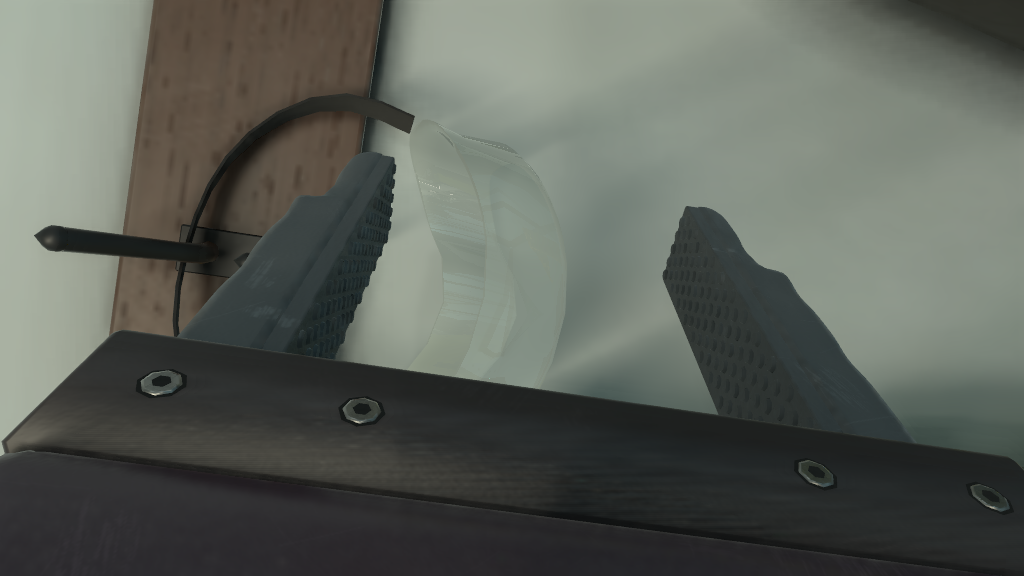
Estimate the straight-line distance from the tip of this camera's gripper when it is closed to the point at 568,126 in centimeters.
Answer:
19.3

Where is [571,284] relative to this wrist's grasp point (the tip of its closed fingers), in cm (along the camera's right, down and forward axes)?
(2.7, 1.7, 18.5)

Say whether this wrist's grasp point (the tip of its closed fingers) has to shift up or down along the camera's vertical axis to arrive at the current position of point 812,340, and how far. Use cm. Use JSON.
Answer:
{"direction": "down", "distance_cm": 2.9}

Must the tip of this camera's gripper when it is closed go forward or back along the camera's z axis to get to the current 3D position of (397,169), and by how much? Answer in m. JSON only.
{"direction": "forward", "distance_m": 0.158}

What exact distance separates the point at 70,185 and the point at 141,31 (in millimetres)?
81

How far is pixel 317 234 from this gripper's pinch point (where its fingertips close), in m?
0.074

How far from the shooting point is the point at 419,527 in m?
0.056

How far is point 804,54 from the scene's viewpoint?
0.394 m

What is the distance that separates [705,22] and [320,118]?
0.227m

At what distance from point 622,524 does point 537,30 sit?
13.20 inches

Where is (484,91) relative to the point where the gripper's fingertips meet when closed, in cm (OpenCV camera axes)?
(-2.1, -8.7, 16.5)

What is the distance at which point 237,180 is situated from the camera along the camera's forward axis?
306 mm

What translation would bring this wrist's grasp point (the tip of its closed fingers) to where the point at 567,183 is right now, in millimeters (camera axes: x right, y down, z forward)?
(25, -40, 180)

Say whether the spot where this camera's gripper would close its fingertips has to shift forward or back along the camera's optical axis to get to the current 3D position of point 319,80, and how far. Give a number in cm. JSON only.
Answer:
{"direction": "forward", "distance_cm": 12.6}

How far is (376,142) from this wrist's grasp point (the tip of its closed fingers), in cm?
18.1

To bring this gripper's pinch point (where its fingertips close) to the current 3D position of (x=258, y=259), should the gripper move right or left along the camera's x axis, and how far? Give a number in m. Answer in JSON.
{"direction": "left", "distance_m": 0.051}

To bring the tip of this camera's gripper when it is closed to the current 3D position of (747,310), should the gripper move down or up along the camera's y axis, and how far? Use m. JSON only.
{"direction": "down", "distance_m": 0.024}

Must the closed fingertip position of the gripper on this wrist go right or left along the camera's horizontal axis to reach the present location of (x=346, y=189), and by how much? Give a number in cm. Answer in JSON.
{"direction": "left", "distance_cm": 4.4}

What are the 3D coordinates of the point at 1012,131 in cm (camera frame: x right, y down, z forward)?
(33.6, -10.5, 43.5)

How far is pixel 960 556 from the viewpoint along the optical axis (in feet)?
0.213
